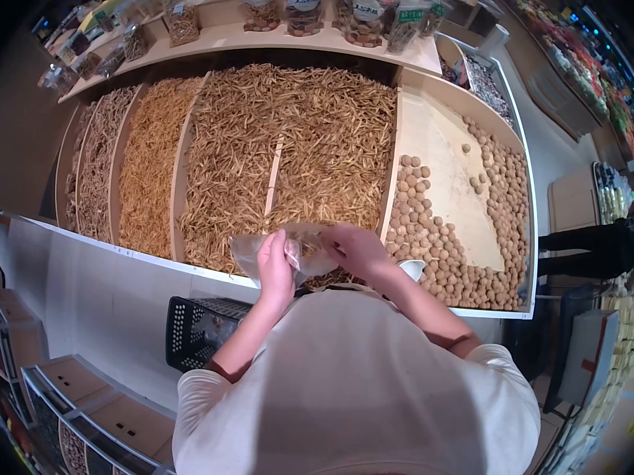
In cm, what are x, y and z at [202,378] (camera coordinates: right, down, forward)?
(-18.8, 22.7, 31.4)

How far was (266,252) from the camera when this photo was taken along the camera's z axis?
1.365 ft

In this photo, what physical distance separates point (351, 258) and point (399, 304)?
0.405ft

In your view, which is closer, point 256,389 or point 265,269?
point 256,389

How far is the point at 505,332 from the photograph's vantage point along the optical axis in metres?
1.414

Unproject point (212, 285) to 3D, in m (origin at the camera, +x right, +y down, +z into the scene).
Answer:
(-0.672, 0.299, 1.437)

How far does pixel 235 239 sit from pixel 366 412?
48.7 cm

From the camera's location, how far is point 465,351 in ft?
1.050

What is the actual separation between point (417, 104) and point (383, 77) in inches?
5.95

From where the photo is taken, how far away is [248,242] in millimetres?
590

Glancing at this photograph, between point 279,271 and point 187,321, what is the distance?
40.79 inches

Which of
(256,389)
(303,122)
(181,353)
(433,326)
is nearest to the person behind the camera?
(256,389)

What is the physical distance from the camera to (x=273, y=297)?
400 mm

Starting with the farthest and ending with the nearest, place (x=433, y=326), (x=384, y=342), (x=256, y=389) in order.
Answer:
(x=433, y=326), (x=384, y=342), (x=256, y=389)

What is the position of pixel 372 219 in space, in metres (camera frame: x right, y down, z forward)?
(0.150, -0.049, 0.640)

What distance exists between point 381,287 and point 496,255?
62.0 cm

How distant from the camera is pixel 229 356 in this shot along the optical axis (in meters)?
0.387

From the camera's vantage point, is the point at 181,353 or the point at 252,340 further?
the point at 181,353

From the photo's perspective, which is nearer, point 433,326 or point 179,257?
point 433,326

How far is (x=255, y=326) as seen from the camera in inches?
15.64

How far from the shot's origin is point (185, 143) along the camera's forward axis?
60.1 centimetres

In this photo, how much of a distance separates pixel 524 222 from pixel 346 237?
2.812ft

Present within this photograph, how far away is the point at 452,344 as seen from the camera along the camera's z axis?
0.366m
